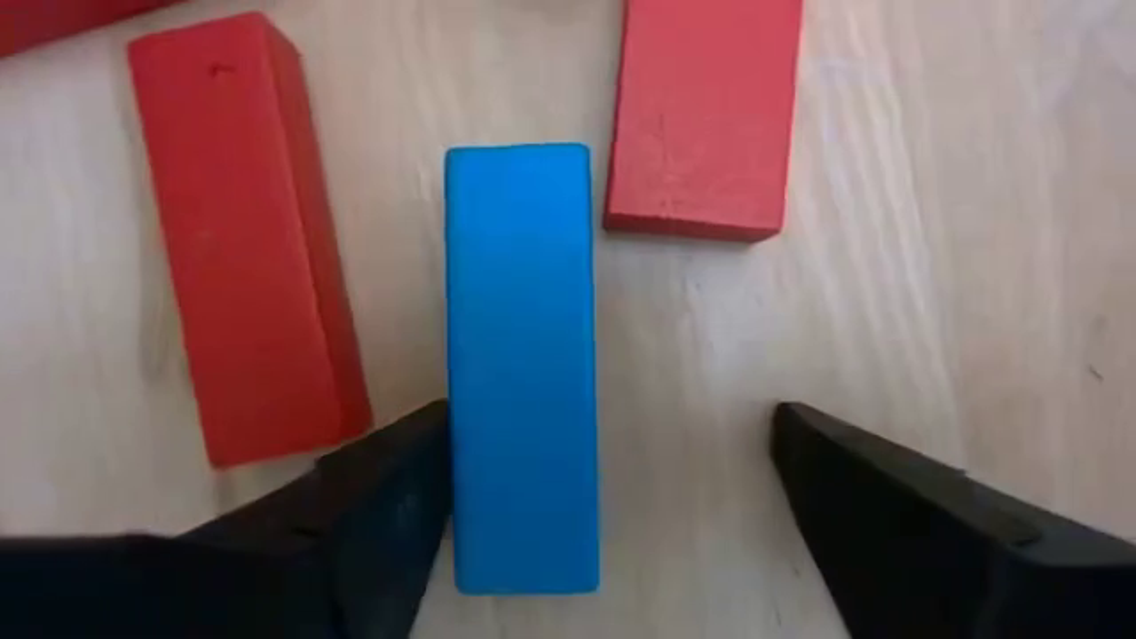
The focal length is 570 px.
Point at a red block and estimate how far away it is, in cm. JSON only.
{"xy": [247, 329], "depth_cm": 8.7}
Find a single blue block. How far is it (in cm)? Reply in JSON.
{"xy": [517, 362], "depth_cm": 7.8}
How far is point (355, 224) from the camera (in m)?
0.093
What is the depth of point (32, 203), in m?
0.095
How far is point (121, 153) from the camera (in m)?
0.098
